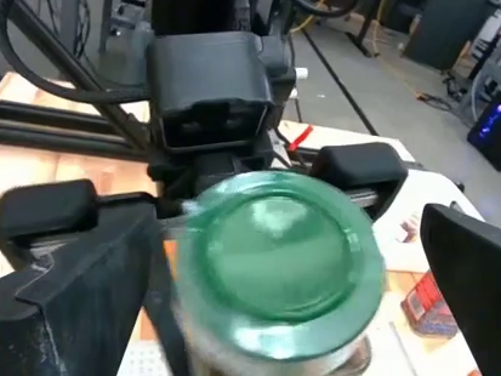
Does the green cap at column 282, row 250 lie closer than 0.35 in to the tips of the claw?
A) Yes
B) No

B)

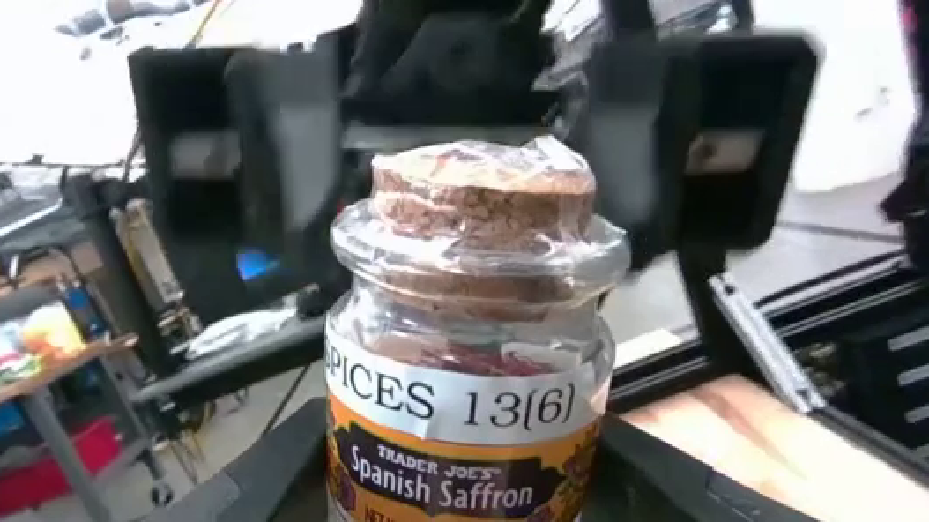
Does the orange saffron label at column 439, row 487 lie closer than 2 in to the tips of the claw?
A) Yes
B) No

A)

